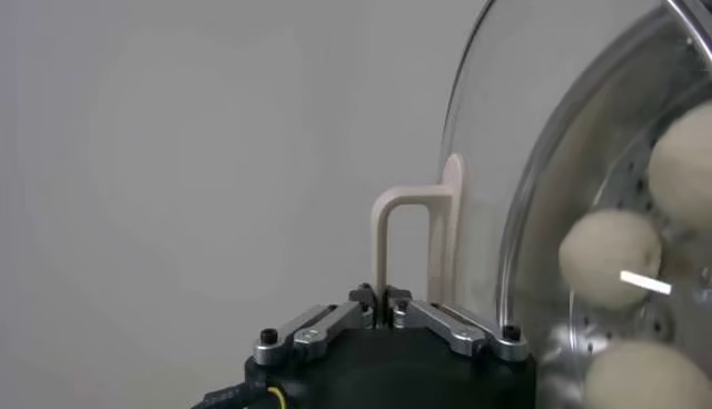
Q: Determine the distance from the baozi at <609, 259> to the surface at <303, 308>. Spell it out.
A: Forty-four centimetres.
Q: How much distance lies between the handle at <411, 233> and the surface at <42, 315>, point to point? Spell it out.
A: Sixty-three centimetres.
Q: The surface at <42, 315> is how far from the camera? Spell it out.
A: Sixty-one centimetres.
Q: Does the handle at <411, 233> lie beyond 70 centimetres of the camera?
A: No.
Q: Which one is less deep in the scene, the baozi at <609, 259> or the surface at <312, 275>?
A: The baozi at <609, 259>.
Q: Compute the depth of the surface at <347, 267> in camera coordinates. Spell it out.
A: Fifty-seven centimetres.
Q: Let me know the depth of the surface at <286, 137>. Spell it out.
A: Fifty-four centimetres.
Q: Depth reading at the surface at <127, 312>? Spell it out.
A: Sixty centimetres.
